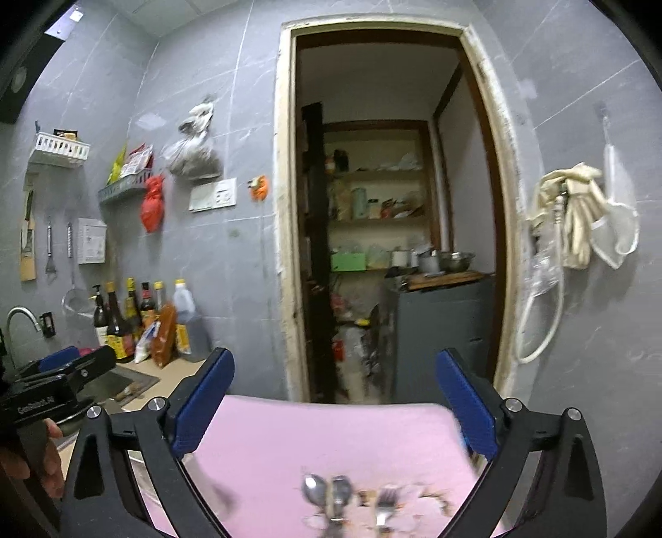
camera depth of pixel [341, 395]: 1.68 metres
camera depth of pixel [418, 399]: 1.09 metres
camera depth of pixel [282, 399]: 0.75 metres
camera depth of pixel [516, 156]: 0.57 metres
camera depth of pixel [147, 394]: 0.45 metres
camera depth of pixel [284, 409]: 0.43 metres
